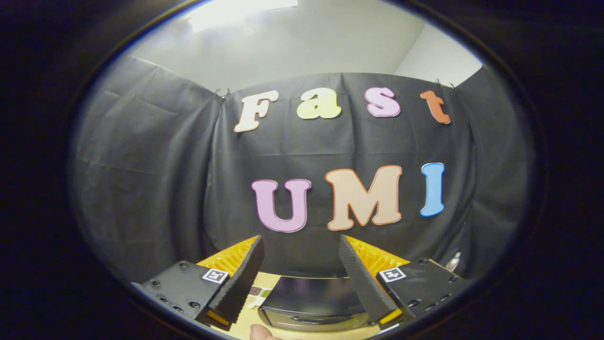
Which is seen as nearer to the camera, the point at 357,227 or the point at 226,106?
the point at 357,227

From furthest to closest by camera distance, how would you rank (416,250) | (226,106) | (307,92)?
(226,106) > (307,92) > (416,250)

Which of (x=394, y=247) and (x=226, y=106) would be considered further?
(x=226, y=106)

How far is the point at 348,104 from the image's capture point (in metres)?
0.685

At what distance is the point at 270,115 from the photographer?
763 mm

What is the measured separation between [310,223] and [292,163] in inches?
12.34

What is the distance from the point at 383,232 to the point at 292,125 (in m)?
0.716

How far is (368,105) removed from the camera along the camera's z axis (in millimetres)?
675

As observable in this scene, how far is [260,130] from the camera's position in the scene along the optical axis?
76.1cm

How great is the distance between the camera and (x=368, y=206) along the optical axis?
601 millimetres

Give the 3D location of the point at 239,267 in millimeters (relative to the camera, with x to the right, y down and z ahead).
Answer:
(-44, 70, 79)

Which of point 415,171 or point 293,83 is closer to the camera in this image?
point 415,171

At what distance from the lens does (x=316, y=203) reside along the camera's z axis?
2.111 ft

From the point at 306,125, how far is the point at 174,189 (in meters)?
0.781

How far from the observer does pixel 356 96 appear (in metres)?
0.690

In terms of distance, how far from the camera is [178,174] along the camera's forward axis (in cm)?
61.6

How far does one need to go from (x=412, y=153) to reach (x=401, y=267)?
2.373 ft

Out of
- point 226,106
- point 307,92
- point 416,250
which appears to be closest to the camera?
point 416,250

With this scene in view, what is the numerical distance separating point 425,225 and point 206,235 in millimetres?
1200

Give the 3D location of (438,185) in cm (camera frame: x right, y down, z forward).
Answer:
(65.8, 5.5, 55.4)

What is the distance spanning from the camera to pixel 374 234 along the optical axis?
1.930ft

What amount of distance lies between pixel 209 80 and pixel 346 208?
157.0 cm

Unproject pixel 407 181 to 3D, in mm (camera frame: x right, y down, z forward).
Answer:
(462, 25, 591)
